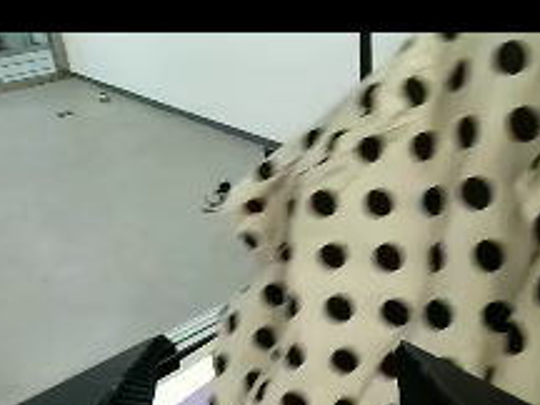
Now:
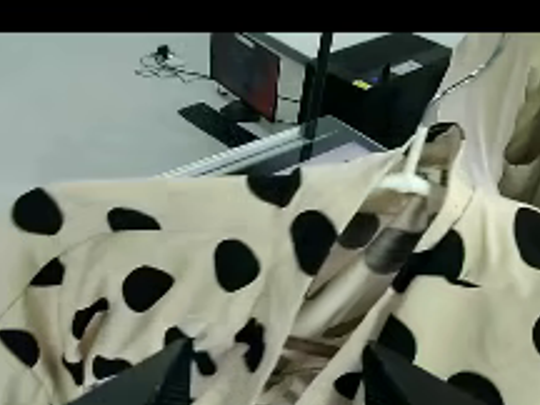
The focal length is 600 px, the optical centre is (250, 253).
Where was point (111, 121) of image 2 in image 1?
[184, 258]
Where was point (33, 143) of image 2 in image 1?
[115, 289]
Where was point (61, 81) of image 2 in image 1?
[137, 229]
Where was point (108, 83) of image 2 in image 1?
[180, 225]
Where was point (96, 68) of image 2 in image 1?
[167, 213]
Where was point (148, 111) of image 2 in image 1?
[218, 244]
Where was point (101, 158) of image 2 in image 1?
[178, 294]
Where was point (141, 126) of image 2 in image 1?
[212, 259]
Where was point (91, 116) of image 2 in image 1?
[166, 256]
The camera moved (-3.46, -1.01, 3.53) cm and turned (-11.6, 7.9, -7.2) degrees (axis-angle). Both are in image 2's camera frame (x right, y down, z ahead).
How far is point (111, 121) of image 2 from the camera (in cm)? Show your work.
Same point in image 1: (184, 258)
Lens distortion: small
With the camera's turn undone = (184, 258) rotated by (11.6, -7.9, 7.2) degrees = (104, 120)
Shift in x = 104 − 111 = -7 px, too small to triangulate
Estimated depth ≈ 249.2 cm
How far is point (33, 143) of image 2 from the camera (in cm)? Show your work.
Same point in image 1: (115, 289)
Lens distortion: small
With the camera's turn undone = (115, 289) rotated by (11.6, -7.9, 7.2) degrees = (27, 142)
Shift in x = 27 − 33 = -6 px, too small to triangulate
Estimated depth ≈ 230.8 cm
